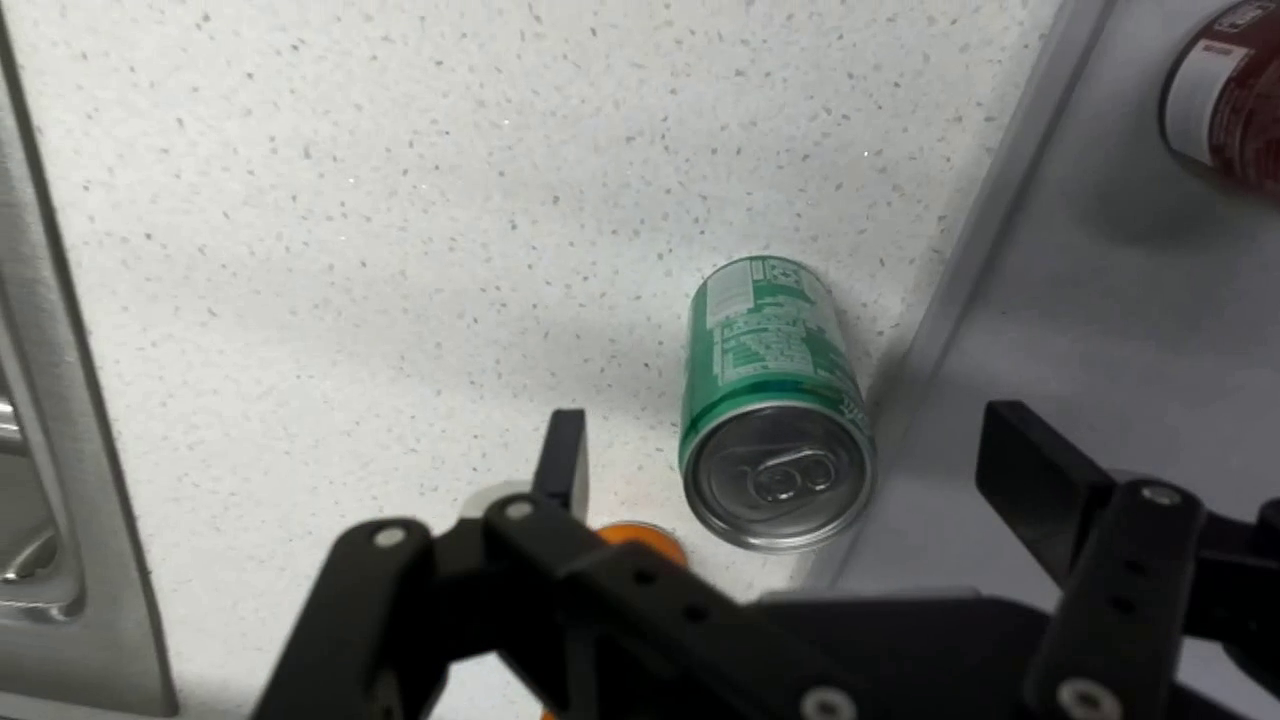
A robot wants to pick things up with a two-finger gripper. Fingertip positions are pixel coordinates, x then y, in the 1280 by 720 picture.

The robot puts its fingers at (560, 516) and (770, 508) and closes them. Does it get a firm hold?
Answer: No

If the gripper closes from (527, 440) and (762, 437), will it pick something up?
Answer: No

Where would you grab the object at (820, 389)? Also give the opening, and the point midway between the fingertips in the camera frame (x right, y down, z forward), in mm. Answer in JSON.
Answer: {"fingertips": [[651, 428], [898, 405]], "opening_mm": 77, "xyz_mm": [39, 21, 229]}

